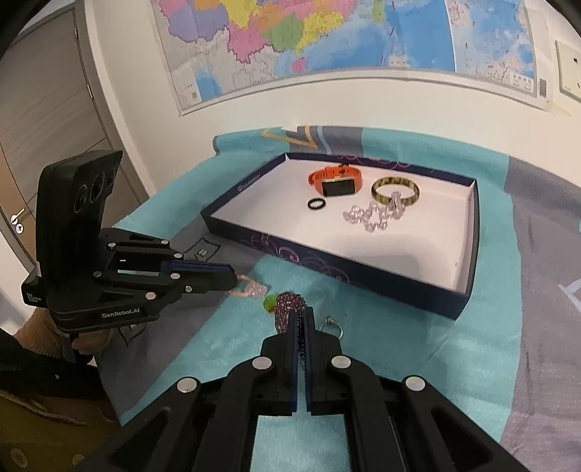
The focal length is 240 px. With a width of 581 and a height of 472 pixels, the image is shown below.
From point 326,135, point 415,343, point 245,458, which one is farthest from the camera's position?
point 326,135

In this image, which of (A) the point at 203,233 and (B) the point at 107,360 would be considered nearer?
(B) the point at 107,360

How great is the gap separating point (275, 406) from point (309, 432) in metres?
0.083

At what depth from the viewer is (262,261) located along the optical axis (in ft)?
0.790

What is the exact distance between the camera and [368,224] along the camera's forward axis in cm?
24.4

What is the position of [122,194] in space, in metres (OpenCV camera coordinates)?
(-1.012, -0.276, 1.168)

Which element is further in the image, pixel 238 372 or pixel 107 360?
pixel 107 360

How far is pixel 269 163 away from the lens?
367 mm

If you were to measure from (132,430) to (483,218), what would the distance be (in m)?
0.324

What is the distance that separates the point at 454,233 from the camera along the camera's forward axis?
0.670ft

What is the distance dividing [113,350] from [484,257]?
396 millimetres

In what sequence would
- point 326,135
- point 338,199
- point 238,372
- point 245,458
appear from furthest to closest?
point 326,135 > point 338,199 > point 238,372 > point 245,458

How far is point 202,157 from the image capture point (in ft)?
2.531

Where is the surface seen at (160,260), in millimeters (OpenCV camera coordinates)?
(-108, 18, 177)

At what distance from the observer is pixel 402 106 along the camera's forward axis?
12.44 inches

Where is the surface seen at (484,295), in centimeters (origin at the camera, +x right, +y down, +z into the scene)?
(16.0, 4.5, 14.4)

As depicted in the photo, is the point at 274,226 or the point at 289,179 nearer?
the point at 274,226

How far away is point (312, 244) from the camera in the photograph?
0.791ft

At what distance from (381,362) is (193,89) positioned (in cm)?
77.1

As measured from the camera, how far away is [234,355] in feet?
0.540

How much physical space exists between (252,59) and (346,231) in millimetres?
442

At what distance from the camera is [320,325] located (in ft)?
0.557

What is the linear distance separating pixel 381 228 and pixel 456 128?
235 millimetres
